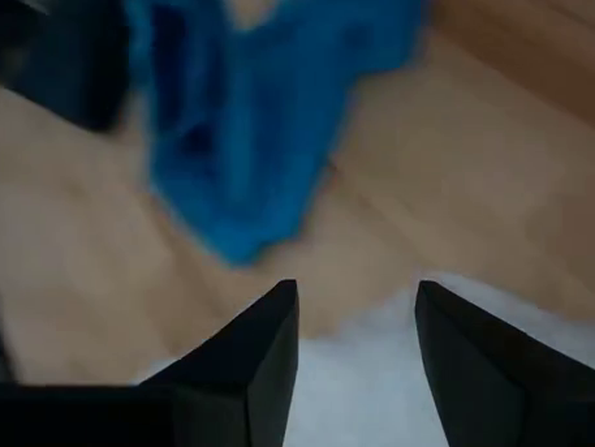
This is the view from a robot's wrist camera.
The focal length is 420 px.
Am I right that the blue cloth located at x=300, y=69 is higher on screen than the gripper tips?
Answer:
Yes.
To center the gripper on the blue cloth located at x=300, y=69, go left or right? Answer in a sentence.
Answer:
Aligning the TCP with the blue cloth located at x=300, y=69 requires a shift to the left.
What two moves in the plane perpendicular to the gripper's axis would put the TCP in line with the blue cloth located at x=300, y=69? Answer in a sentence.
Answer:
The alignment correction needed for the blue cloth located at x=300, y=69 in the gripper's own frame is 2.4 cm to the left and 5.1 cm up.
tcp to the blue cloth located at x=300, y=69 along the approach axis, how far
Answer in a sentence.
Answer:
The axial distance from the jaws to the blue cloth located at x=300, y=69 is 22.4 cm.
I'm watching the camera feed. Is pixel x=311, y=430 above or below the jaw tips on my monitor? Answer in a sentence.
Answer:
Pixel x=311, y=430 appears below the jaw tips in the picture.
